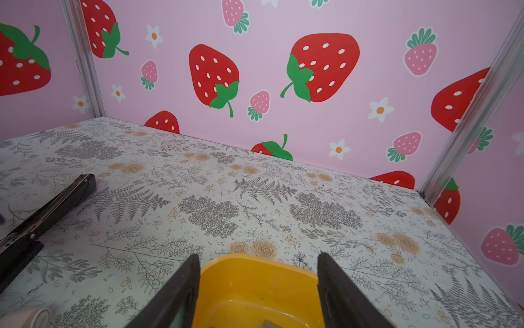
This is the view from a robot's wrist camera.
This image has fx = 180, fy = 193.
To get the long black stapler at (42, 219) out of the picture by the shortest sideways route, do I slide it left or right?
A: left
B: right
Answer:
A
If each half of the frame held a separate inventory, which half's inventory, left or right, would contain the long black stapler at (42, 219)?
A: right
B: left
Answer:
B
